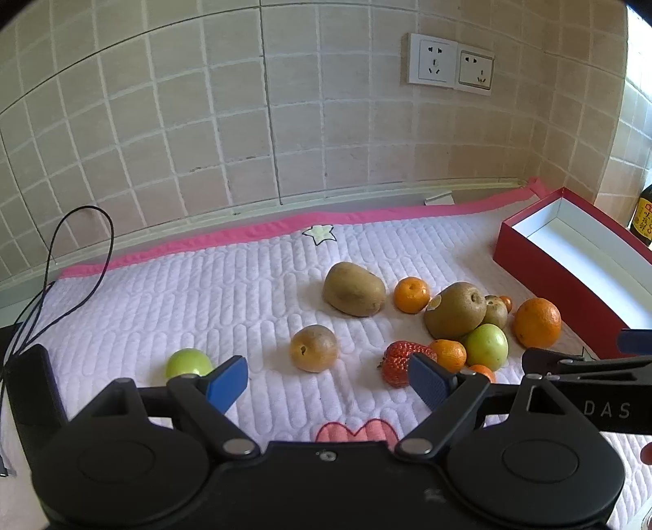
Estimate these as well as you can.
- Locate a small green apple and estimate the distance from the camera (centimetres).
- (188,362), 25.1 centimetres
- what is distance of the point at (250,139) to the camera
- around 41.2 centimetres
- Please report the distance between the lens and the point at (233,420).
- around 24.5 centimetres
